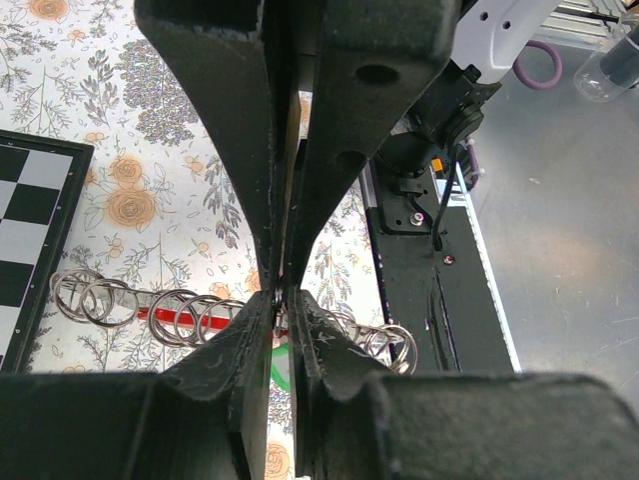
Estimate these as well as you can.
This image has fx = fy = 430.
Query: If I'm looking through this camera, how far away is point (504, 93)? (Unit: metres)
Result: About 0.619 metres
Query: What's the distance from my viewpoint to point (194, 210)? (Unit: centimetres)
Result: About 40.5 centimetres
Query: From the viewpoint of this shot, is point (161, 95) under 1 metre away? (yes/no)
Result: Yes
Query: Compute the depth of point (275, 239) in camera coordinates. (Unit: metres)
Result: About 0.131 metres
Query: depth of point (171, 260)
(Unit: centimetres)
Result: About 37.6 centimetres
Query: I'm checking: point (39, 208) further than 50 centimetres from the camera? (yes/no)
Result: No
